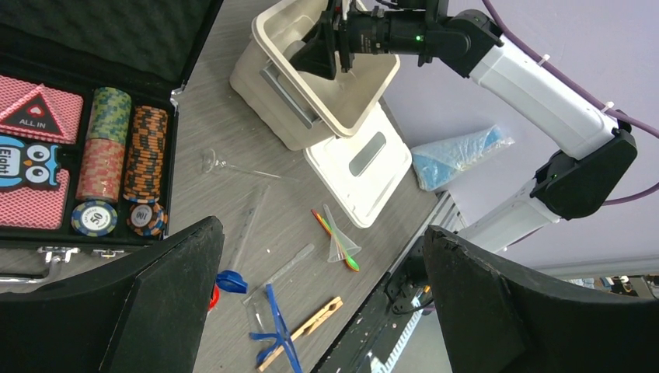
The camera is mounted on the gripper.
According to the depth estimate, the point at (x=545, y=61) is 42.7 cm from the camera.
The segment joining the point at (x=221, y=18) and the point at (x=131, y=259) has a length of 60.8 cm.
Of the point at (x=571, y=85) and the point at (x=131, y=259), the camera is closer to the point at (x=131, y=259).
